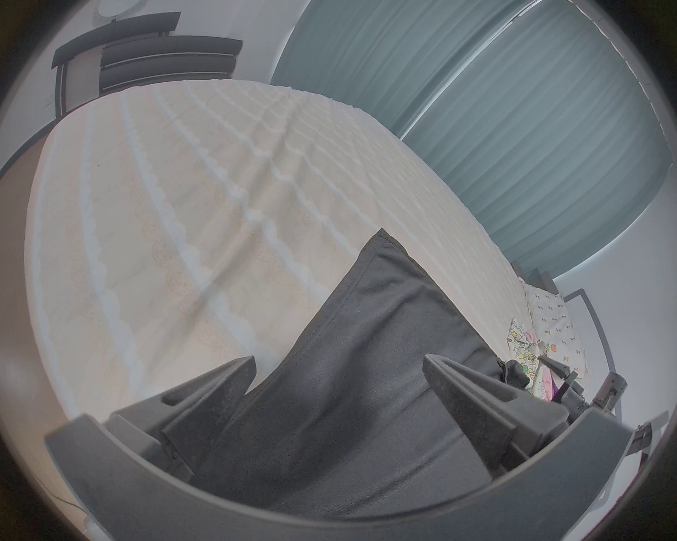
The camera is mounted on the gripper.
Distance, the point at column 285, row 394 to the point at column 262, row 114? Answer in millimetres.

roughly 480 millimetres

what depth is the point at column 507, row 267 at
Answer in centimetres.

roughly 88 centimetres

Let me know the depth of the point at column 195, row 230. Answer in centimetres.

roughly 14 centimetres

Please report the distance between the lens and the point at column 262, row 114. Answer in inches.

roughly 12 inches

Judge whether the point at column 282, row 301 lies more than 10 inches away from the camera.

no

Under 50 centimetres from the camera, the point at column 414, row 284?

yes

